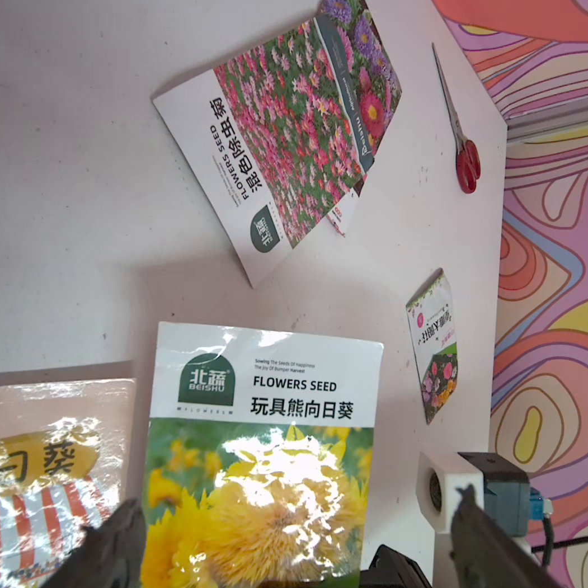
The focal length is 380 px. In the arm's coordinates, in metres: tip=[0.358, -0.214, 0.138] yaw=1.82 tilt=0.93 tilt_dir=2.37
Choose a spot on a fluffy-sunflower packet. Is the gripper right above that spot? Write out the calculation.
Fluffy-sunflower packet: pixel (259, 442)
Going straight down, the gripper lands at: (98, 416)
Error right in the picture: about 0.050 m
Error up in the picture: about -0.013 m
Picture right, in the arm's axes = (cos(yaw), sin(yaw)) = (cos(1.82), sin(1.82)) = (-0.247, 0.969)
Picture up, in the arm's axes = (-sin(yaw), cos(yaw)) = (-0.969, -0.247)
Move = error right * picture right + error up * picture up = 0.050 * (-0.247, 0.969) + (-0.013) * (-0.969, -0.247) = (0.000, 0.052) m
New position = tip + move = (0.358, -0.214) + (0.000, 0.052) = (0.358, -0.162) m
Distance to move = sqrt(0.000^2 + 0.052^2) = 0.052 m
Lined up (within 0.02 m)? 0.052 >= 0.02, so no
